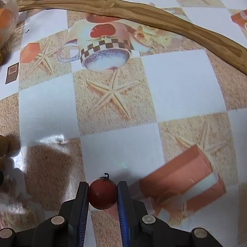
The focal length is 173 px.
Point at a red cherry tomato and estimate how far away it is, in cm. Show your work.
Location: (102, 194)
Edge pixels: (93, 181), (111, 206)
Apparent span = √((111 - 93)² + (206 - 181)²) = 31 px
Real span ≈ 2.2 cm
Distance = focal length · real span / apparent span = 173 · 2.2 / 31 = 12.3 cm
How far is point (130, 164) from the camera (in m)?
0.16
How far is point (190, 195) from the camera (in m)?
0.15
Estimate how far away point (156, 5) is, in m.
0.17
